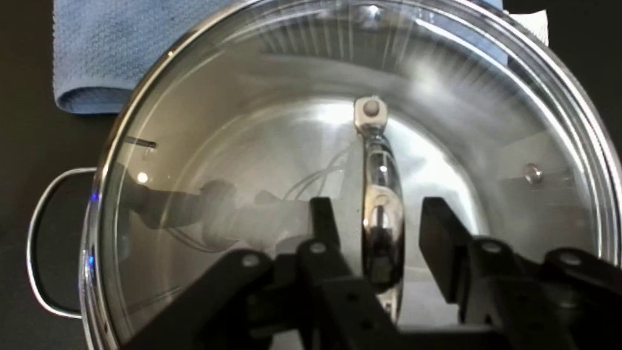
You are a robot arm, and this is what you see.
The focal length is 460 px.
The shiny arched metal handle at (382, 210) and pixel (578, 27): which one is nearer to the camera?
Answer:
the shiny arched metal handle at (382, 210)
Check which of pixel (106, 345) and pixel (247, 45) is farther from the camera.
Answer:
pixel (247, 45)
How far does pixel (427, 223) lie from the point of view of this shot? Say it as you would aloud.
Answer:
seventeen centimetres
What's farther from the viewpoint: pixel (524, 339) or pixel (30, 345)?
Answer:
pixel (30, 345)
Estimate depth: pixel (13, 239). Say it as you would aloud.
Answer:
thirty-one centimetres
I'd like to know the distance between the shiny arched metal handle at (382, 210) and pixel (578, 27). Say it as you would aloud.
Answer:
thirty centimetres
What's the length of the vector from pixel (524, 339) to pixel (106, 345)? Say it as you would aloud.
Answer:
fifteen centimetres
